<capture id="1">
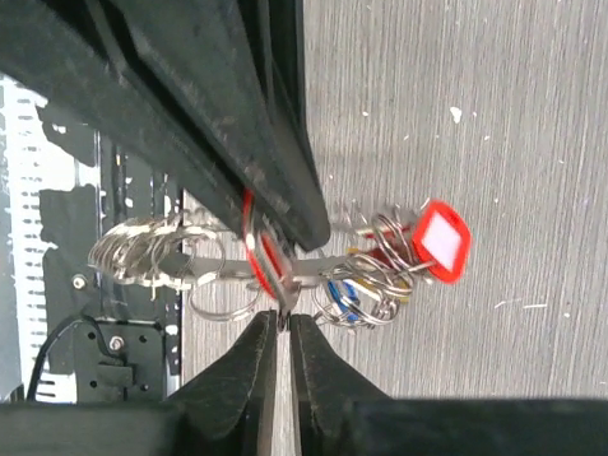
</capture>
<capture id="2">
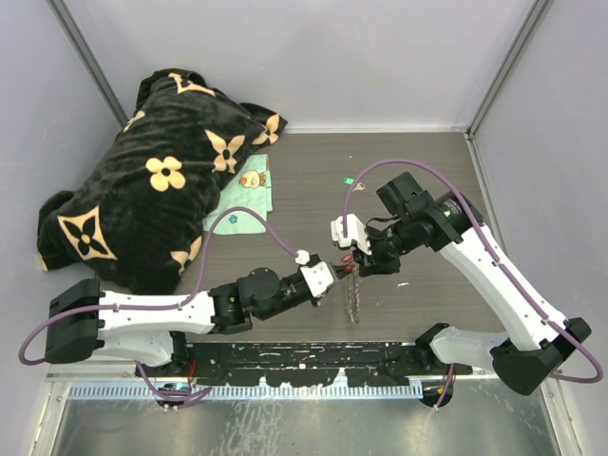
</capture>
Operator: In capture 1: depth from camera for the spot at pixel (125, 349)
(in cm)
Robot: roughly 38.0 cm
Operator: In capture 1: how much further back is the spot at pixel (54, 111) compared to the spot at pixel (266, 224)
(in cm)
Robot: roughly 24.6 cm
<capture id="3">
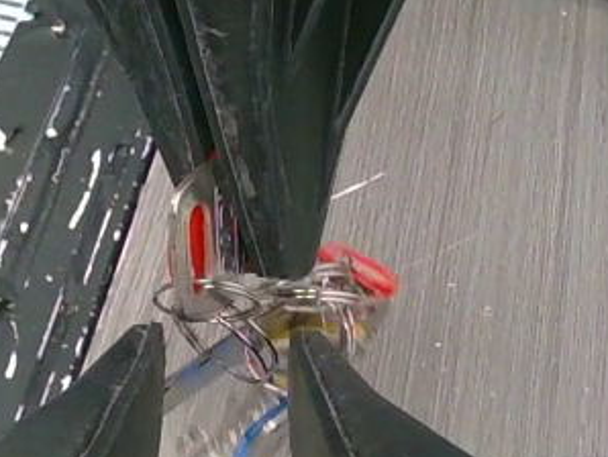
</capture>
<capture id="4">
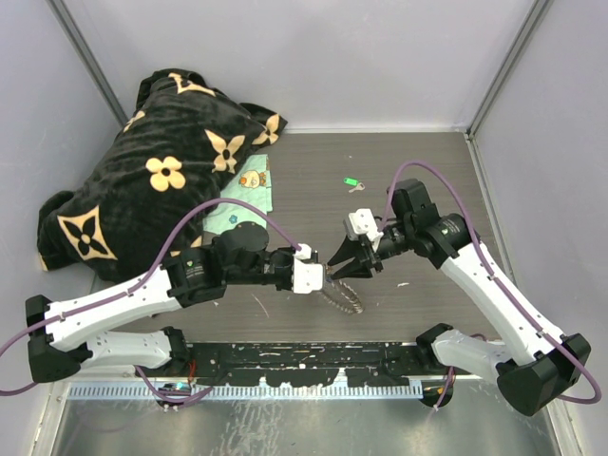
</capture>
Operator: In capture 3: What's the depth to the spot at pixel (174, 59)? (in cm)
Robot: roughly 11.8 cm
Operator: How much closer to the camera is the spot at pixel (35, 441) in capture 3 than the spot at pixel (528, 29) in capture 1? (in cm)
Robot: 26.2 cm
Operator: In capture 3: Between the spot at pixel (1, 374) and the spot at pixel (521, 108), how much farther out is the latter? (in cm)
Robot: roughly 10.0 cm
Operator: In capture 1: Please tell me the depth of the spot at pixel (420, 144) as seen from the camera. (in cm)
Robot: roughly 36.0 cm
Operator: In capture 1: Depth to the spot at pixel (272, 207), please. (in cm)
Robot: roughly 10.8 cm
